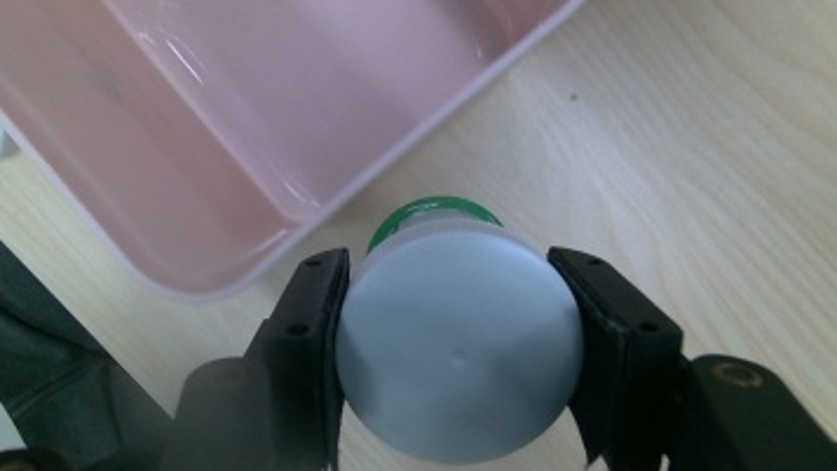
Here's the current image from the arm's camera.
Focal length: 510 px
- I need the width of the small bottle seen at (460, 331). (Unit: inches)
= 1.6
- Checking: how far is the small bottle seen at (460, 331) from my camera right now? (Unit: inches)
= 3.2
